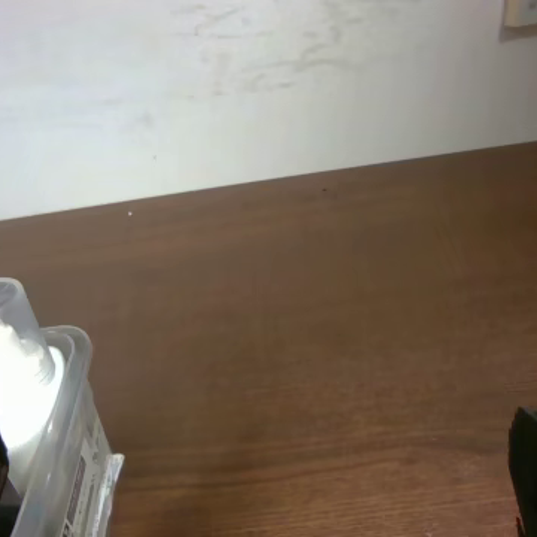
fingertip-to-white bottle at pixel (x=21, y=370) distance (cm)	14
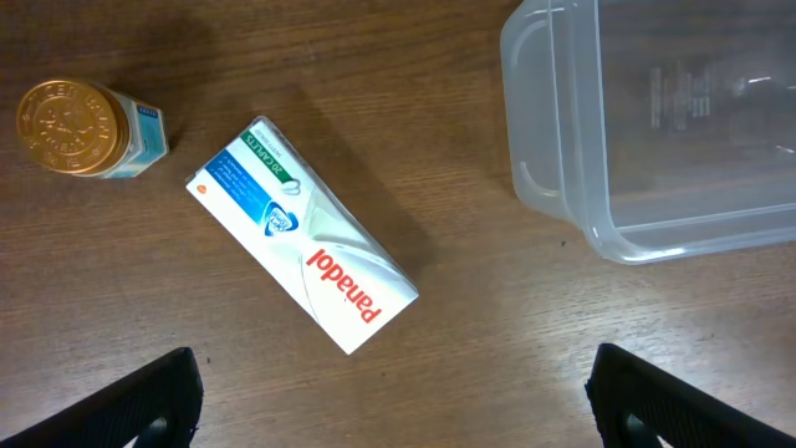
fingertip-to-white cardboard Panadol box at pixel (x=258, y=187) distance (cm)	13
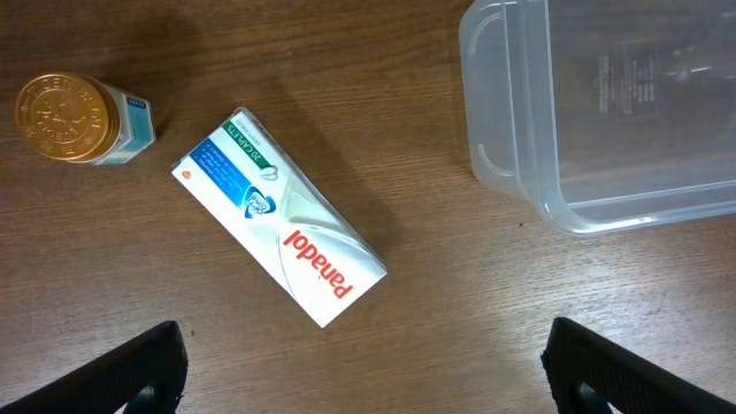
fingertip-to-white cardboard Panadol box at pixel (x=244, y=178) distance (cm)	13
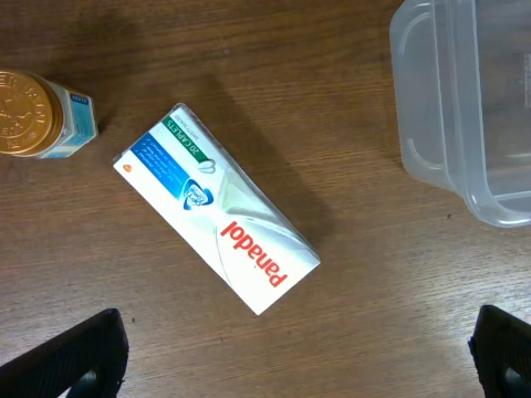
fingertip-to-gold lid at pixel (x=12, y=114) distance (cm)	17
